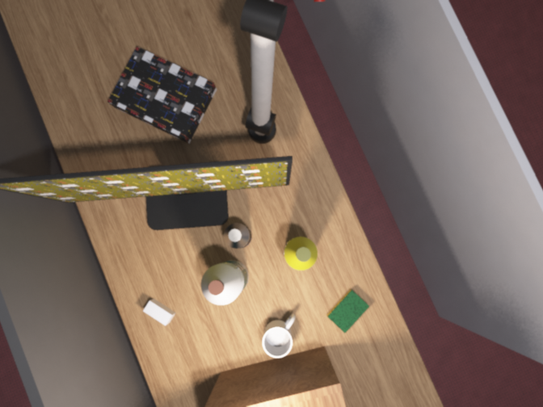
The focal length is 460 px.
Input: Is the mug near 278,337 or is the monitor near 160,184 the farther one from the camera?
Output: The mug
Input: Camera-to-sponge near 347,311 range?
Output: 117.7 cm
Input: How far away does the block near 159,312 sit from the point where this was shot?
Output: 117.3 cm
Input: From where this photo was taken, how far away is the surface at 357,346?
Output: 119.7 cm
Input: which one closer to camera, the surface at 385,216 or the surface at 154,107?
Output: The surface at 154,107
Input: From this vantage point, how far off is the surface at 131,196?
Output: 111.2 cm
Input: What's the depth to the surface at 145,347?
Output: 120.9 cm
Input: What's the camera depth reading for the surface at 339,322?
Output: 117.4 cm
